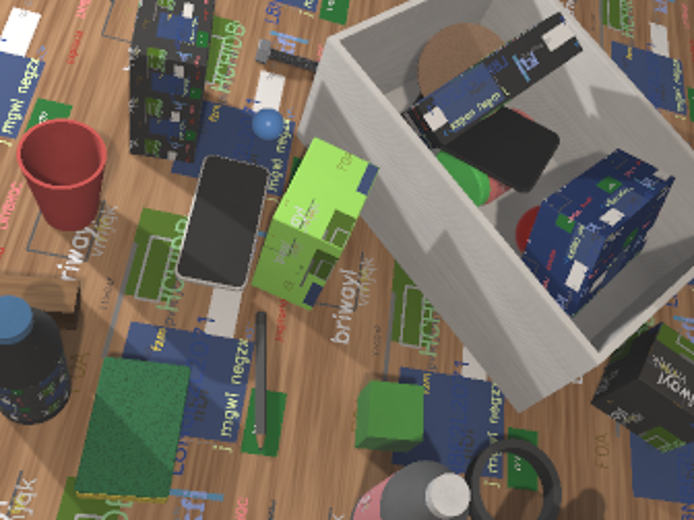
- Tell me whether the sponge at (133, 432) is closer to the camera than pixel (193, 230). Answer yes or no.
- yes
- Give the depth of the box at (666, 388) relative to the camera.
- 75.7 cm
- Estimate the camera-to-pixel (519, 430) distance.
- 81.5 cm
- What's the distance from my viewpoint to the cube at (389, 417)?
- 73.9 cm
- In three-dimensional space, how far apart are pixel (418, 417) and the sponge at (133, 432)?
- 24.2 cm
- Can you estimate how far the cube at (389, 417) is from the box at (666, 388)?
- 26.8 cm
